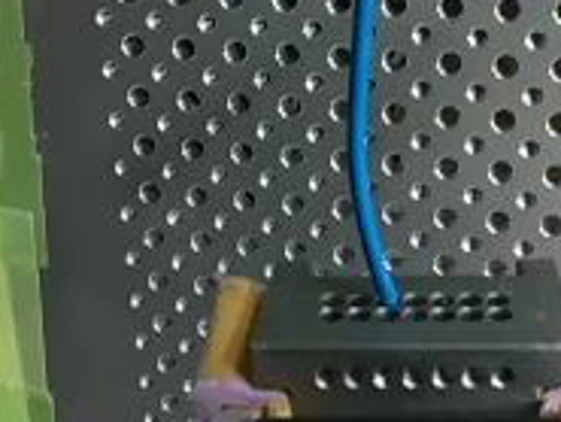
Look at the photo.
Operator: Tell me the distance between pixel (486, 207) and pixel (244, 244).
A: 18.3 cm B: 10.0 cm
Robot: B: 10.0 cm
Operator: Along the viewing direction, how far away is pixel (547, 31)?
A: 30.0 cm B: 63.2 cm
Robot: A: 30.0 cm
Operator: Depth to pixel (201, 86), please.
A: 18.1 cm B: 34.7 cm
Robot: B: 34.7 cm
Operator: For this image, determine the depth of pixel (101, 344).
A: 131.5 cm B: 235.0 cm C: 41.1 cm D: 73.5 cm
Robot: C: 41.1 cm
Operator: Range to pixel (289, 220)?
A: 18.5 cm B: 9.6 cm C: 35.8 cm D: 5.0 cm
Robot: C: 35.8 cm
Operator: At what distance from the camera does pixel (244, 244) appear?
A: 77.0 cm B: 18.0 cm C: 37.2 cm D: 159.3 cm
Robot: C: 37.2 cm
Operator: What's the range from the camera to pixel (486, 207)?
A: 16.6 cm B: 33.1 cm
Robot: B: 33.1 cm
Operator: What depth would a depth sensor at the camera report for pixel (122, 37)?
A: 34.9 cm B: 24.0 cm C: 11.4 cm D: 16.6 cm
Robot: A: 34.9 cm
